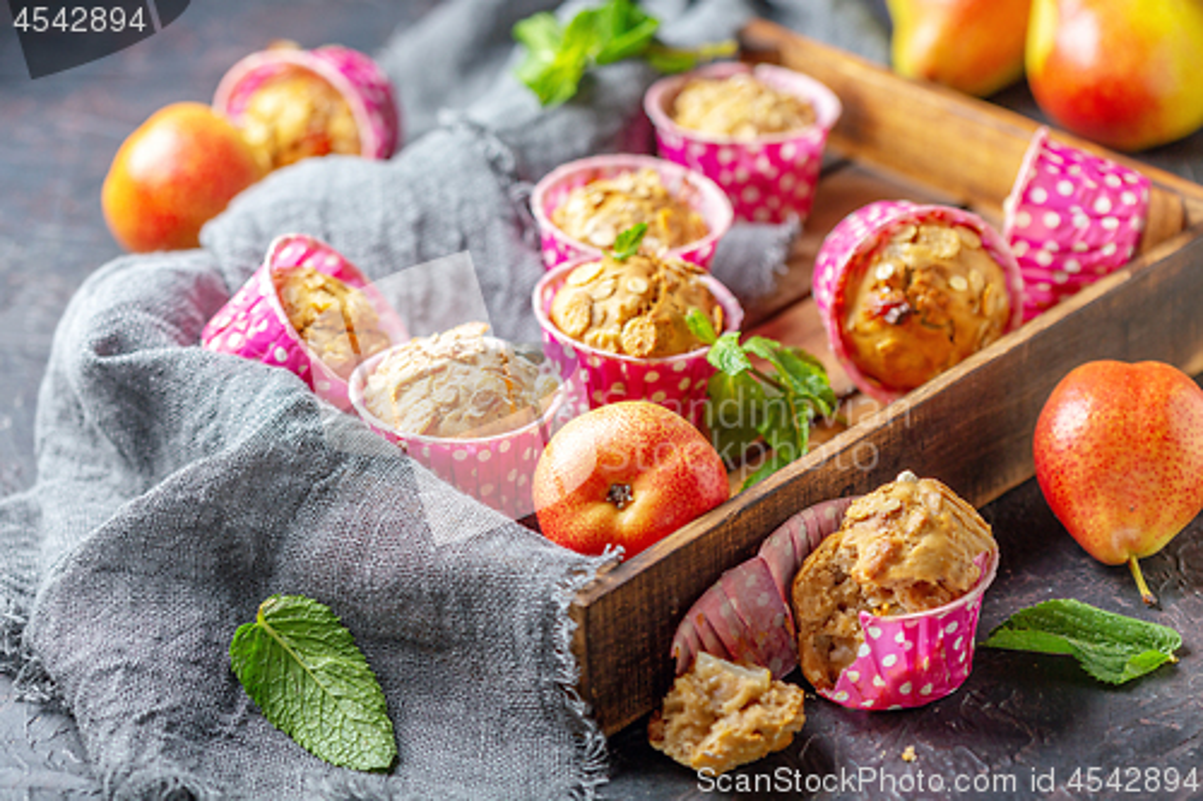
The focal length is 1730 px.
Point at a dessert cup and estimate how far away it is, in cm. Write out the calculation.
Position in the image: (273, 325)
Endpoints: (205, 328), (390, 306)
Apparent size = sqrt((390 - 205)^2 + (328 - 306)^2) = 186 px
True size ≈ 6.6 cm
Depth = focal length * true size / apparent size = 1730 * 6.6 / 186 = 61.4 cm
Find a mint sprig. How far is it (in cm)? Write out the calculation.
Position in the image: (1088, 638)
Endpoints: (992, 631), (1175, 650)
Apparent size = sqrt((1175 - 992)^2 + (650 - 631)^2) = 184 px
True size ≈ 6.0 cm
Depth = focal length * true size / apparent size = 1730 * 6.0 / 184 = 56.4 cm
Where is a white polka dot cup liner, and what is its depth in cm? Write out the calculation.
Position in the image: (886, 638)
Endpoints: (698, 600), (973, 653)
Apparent size = sqrt((973 - 698)^2 + (653 - 600)^2) = 280 px
True size ≈ 8.7 cm
Depth = focal length * true size / apparent size = 1730 * 8.7 / 280 = 53.8 cm
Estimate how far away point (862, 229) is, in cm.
65.0
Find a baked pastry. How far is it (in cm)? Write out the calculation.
Position in the image: (884, 568)
Endpoints: (799, 643), (963, 501)
Apparent size = sqrt((963 - 799)^2 + (643 - 501)^2) = 217 px
True size ≈ 6.7 cm
Depth = focal length * true size / apparent size = 1730 * 6.7 / 217 = 53.4 cm
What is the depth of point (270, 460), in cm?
55.6
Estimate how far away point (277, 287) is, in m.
0.614
